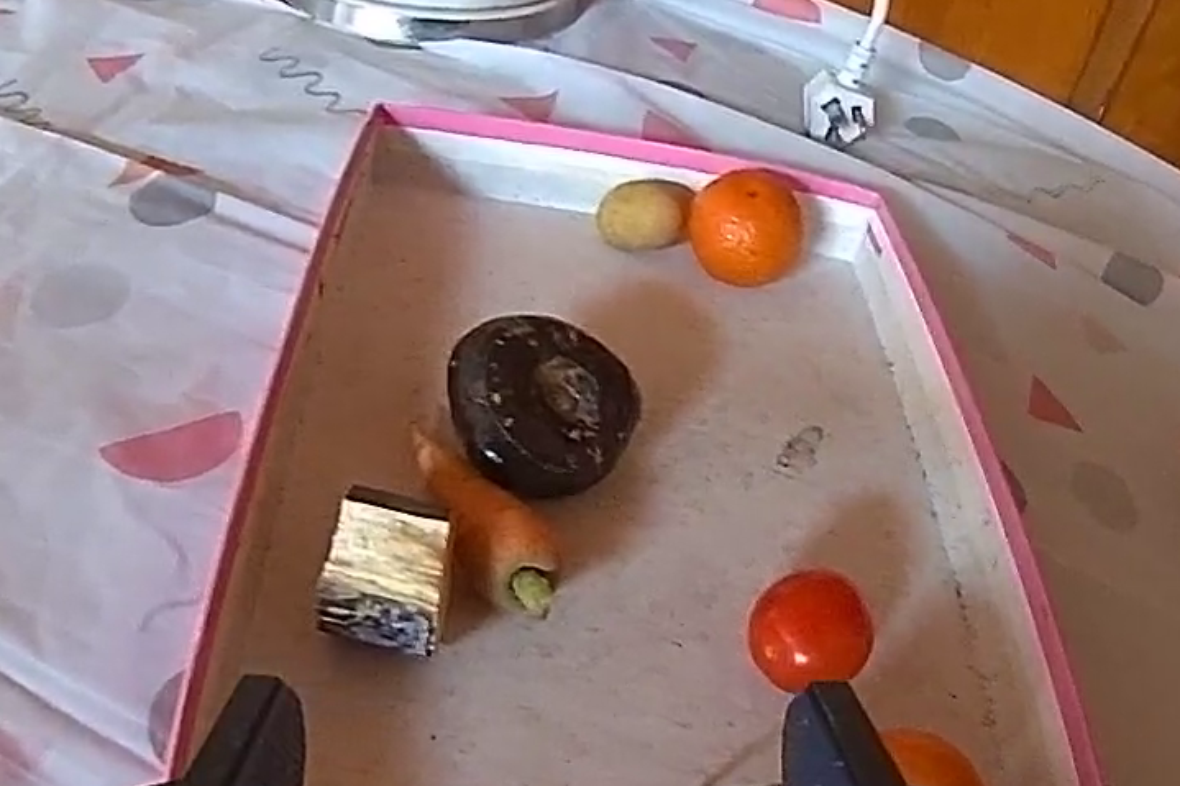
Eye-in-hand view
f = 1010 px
Could you figure out which of the red tomato at [808, 624] and the small yellow fruit at [644, 217] is farther away? Answer in a sentence.

Of the two, the red tomato at [808, 624] and the small yellow fruit at [644, 217], the farther is the small yellow fruit.

How wide is the dark fruit at [544, 402], so I know how far to open the claw in cm? Answer in a sentence.

For the dark fruit at [544, 402], the width is 4.9 cm.

Depth estimate for the dark fruit at [544, 402], please. Report lengths in cm. Answer in a sentence.

The dark fruit at [544, 402] appears at a camera distance of 24.2 cm.

